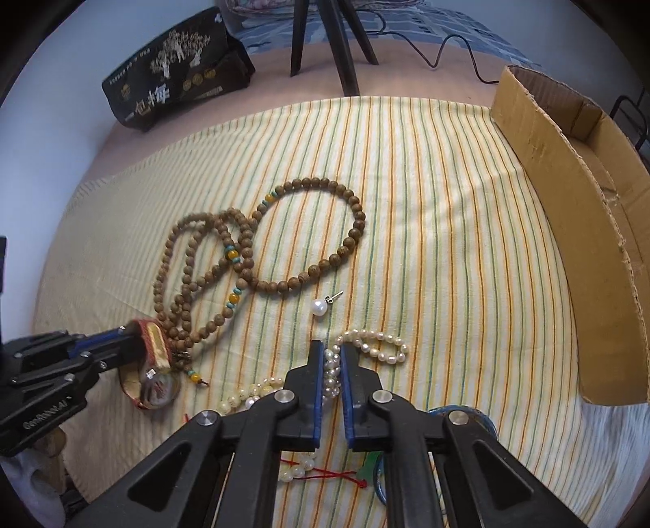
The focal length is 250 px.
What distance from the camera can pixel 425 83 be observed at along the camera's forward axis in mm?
198

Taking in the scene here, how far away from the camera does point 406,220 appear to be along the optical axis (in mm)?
139

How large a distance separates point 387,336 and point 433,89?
0.849 ft

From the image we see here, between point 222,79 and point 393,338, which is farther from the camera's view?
point 222,79

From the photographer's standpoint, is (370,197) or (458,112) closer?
(370,197)

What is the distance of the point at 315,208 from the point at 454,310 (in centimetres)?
10.2

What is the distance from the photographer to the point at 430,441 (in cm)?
6.2

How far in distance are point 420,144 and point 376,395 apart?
172 mm

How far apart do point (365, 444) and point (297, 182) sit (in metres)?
0.155

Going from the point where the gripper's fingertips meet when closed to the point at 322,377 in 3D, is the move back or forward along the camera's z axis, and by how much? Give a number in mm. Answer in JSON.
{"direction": "back", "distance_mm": 36}

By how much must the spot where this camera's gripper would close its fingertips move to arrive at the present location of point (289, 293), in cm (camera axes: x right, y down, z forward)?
(-2.2, -3.0, 0.8)

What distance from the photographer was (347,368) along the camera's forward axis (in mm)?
98

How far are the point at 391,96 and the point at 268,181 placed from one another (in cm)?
15.7

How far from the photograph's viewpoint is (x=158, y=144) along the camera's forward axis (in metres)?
0.243

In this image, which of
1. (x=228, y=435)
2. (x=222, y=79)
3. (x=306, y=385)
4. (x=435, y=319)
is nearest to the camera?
(x=228, y=435)

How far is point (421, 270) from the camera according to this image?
128 mm

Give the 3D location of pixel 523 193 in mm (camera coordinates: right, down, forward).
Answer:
(142, -64, 131)

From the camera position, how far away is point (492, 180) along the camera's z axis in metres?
0.138

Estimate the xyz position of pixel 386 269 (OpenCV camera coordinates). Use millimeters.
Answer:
(32, -7, 131)

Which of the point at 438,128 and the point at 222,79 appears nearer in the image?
the point at 438,128

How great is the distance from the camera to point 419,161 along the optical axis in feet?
0.503

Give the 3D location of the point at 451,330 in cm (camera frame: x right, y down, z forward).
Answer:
(6.4, 2.5, 11.5)

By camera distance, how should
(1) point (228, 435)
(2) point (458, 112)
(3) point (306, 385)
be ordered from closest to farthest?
(1) point (228, 435), (3) point (306, 385), (2) point (458, 112)

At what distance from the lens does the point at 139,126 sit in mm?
267

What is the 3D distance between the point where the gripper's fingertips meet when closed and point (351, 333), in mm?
16

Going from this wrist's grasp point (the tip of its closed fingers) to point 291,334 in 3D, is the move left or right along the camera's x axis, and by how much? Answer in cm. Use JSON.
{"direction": "left", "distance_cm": 2.0}

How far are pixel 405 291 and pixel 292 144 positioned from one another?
14.5 cm
